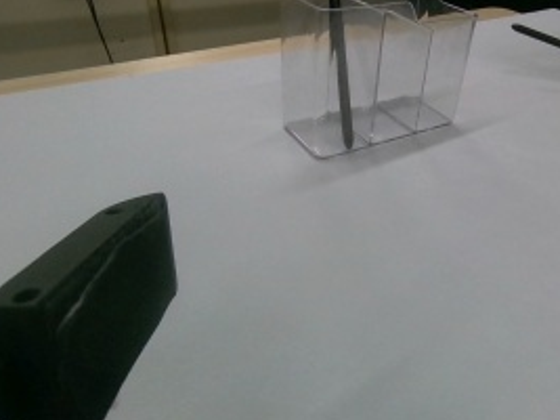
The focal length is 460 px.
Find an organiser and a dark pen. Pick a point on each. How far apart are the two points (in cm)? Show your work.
Organiser: at (407, 30), depth ≈ 28.8 cm
Dark pen: at (336, 22), depth ≈ 25.7 cm
Difference in the image plane ≈ 4.5 cm
Depth difference = 28.8 - 25.7 = 3.1 cm
Straight-line distance = √(difference in the image plane² + depth difference²) = √(4.5² + 3.1²) = 5.5 cm
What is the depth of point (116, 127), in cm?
33.4
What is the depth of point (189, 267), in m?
0.226
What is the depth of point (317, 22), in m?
0.259
